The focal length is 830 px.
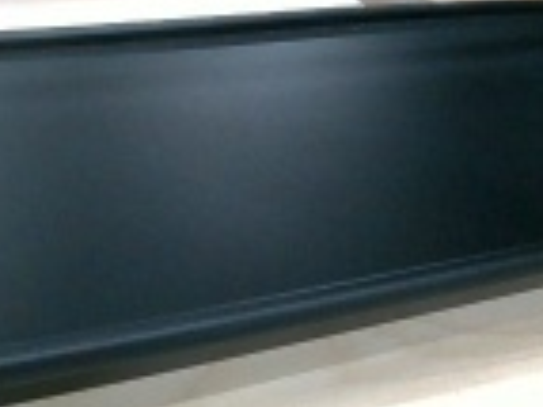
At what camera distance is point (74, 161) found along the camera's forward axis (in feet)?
0.728

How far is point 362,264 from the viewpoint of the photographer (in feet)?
0.630

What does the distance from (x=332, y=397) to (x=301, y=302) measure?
21 millimetres

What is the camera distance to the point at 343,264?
0.627ft

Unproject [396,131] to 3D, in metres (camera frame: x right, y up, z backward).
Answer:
(0.038, 0.022, -0.257)

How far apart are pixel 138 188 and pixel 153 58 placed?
3.60 inches

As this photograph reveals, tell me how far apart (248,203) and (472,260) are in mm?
57

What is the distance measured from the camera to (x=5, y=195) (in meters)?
0.202

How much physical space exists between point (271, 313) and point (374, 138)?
0.099 metres

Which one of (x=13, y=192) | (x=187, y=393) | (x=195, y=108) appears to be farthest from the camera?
(x=195, y=108)

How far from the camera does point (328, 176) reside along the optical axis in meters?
0.228

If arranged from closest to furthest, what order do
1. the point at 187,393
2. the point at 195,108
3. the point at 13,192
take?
1. the point at 187,393
2. the point at 13,192
3. the point at 195,108

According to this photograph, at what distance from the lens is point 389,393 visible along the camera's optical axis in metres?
0.165

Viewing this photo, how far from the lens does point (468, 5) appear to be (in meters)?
0.368

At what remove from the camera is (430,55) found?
1.062ft

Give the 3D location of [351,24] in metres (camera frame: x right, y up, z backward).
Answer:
(0.033, 0.073, -0.343)

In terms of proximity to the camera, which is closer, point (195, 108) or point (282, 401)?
point (282, 401)

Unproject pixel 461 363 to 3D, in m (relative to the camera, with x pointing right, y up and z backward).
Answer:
(0.040, -0.034, -0.175)

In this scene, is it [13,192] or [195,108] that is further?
[195,108]

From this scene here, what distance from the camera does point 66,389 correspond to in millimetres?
154

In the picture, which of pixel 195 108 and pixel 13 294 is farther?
pixel 195 108

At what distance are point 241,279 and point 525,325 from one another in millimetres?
66

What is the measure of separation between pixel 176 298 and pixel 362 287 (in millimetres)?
40
